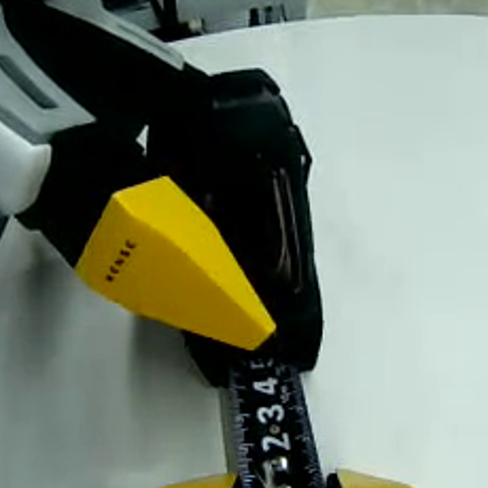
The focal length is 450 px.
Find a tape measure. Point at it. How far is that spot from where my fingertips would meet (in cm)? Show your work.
Where the fingertips would meet: at (284, 471), depth ≈ 12.5 cm
Tape measure: at (266, 399), depth ≈ 13.2 cm
Ahead = object depth − fingertip depth = 13.2 − 12.5 = 0.7 cm
Right of the fingertips ≈ -0.5 cm
Down from the fingertips ≈ -2.1 cm
Total distance = √(ahead² + right² + down²) = √(0.7² + (-0.5)² + (-2.1)²) = 2.3 cm
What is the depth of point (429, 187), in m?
0.216
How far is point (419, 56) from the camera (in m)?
0.353
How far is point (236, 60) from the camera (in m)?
0.372
